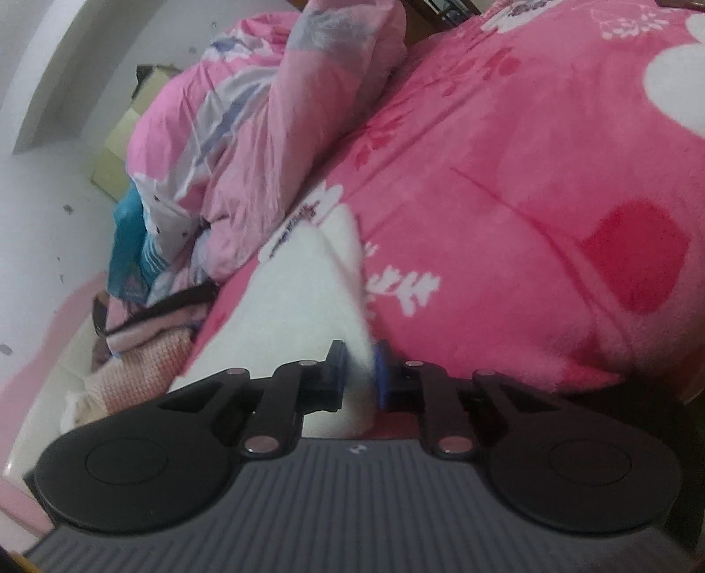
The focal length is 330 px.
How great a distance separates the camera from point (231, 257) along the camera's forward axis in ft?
2.274

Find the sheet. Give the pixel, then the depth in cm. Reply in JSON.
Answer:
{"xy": [506, 198], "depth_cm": 17.3}

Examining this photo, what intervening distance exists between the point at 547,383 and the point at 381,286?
0.129m

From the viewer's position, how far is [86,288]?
1.415m

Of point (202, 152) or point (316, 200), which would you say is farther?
point (202, 152)

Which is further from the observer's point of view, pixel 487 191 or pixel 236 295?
pixel 236 295

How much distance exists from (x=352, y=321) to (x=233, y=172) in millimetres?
669

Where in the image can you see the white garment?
(299,300)

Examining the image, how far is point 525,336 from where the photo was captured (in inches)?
4.63

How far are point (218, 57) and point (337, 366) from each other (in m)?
0.927

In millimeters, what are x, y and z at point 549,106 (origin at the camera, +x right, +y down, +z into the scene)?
(140, -123, 191)

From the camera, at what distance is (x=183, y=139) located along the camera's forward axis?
71.3 cm

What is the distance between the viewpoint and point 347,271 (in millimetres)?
218

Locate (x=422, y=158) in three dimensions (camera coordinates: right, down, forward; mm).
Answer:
(61, -111, 303)

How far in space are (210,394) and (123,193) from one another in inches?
115.83

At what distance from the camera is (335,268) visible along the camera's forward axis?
0.685 ft

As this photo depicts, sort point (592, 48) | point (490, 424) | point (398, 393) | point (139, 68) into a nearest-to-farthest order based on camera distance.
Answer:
point (490, 424) < point (398, 393) < point (592, 48) < point (139, 68)

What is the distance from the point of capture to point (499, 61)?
1.043 ft

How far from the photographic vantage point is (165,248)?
0.838 metres
